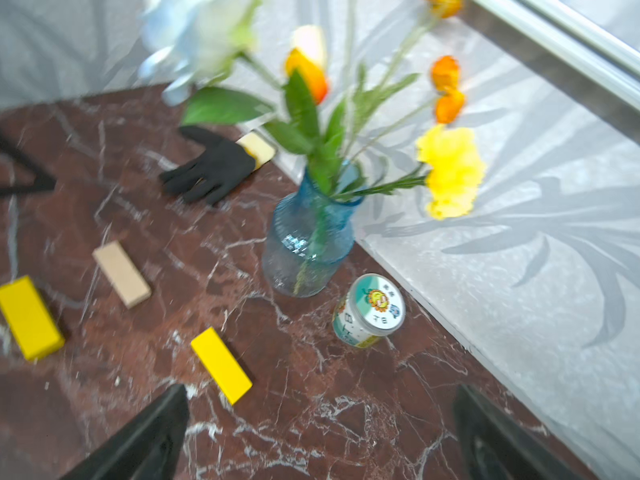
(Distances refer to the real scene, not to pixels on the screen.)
[INFO] range the spot at (459, 303) to the spot at (169, 404): 21.1 inches
[INFO] range the spot at (478, 103) to the spot at (10, 409): 24.8 inches
[INFO] range the spot at (67, 285) to the spot at (483, 203): 23.2 inches
